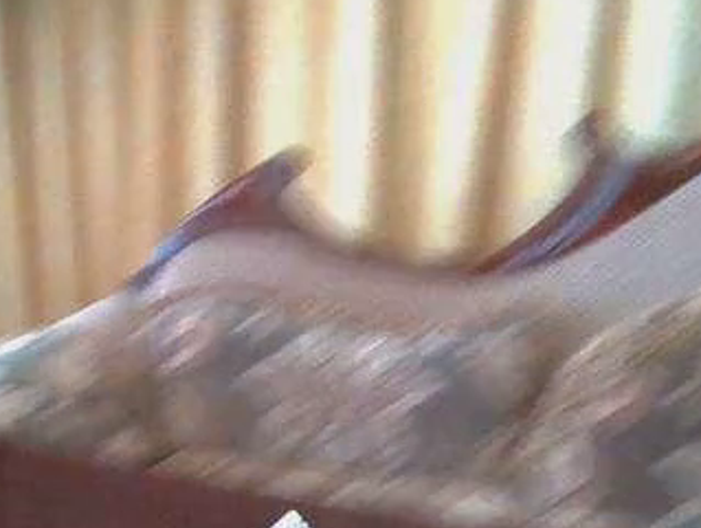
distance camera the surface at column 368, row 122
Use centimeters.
216 centimeters
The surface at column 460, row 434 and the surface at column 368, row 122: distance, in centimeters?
98 centimeters
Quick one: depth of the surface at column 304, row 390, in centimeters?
145 centimeters
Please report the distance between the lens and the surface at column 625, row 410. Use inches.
52 inches
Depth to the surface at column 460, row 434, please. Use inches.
55 inches
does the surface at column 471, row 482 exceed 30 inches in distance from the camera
Yep
